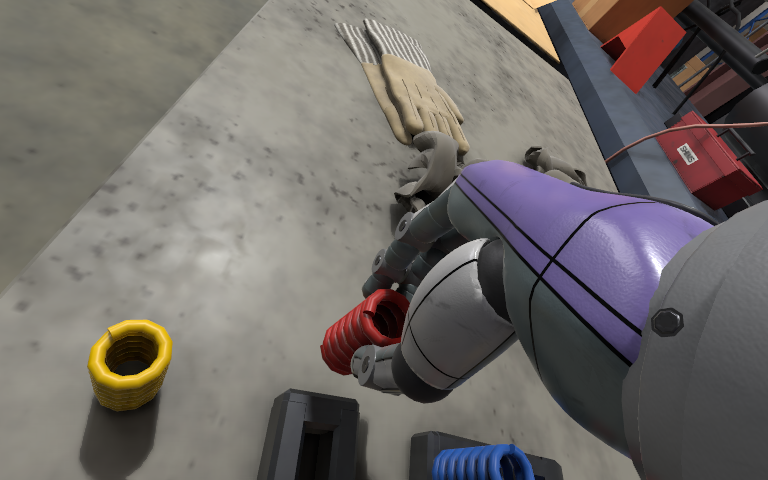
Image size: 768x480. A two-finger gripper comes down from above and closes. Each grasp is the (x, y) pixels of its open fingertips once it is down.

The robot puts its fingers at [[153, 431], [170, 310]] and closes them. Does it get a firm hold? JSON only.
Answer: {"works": true}

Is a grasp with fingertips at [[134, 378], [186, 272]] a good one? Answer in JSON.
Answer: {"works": false, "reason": "finger_hits_object"}

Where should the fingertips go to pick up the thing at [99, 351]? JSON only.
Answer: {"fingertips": [[61, 381], [191, 357]]}

